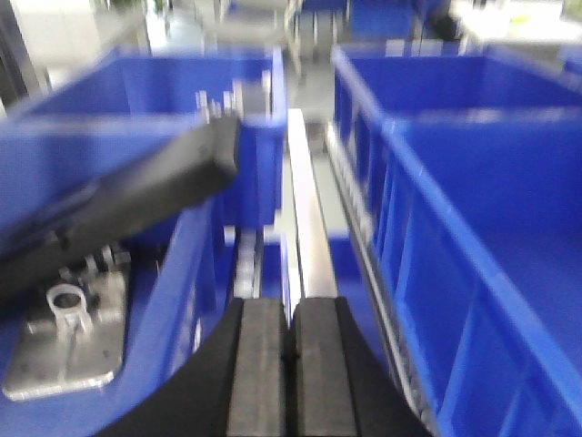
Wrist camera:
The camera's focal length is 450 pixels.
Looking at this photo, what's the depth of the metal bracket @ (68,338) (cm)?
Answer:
40.8 centimetres.
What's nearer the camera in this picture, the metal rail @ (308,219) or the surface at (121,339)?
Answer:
The surface at (121,339).
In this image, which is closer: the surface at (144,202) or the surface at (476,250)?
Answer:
The surface at (476,250).
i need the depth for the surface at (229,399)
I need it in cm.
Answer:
7.7 centimetres.
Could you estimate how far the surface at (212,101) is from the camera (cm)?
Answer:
87.7 centimetres.
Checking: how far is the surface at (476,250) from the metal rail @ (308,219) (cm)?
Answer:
31.8 centimetres.
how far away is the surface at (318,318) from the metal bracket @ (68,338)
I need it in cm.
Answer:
38.1 centimetres.
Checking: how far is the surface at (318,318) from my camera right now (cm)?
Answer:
10.3 centimetres.
